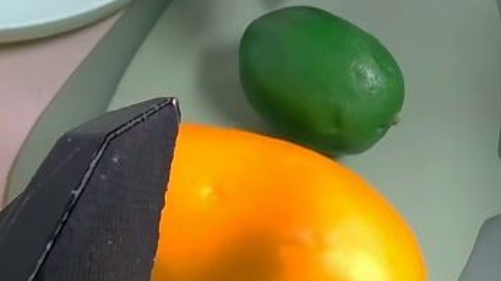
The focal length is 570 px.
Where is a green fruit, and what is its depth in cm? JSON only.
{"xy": [317, 77], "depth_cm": 19.0}
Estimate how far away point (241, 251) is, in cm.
14.4
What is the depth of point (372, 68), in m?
0.19
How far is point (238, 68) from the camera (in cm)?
22.6
